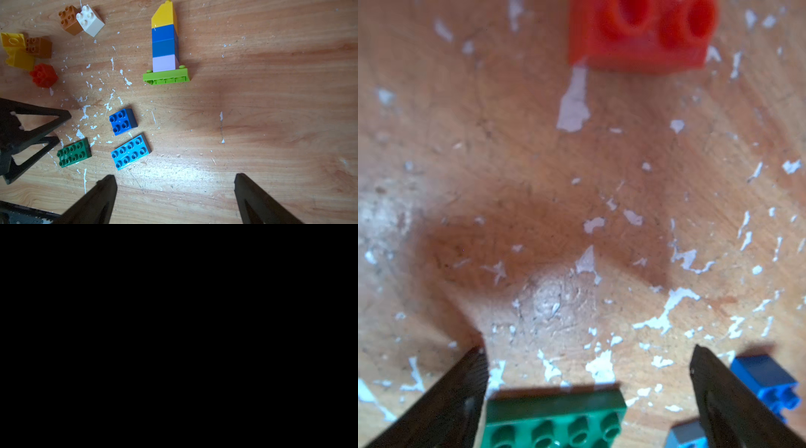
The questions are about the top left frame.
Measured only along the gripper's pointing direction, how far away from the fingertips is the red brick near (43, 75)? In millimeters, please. 173 millimeters from the fingertips.
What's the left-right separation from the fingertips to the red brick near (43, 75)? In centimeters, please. It's 24.9 centimeters to the left.
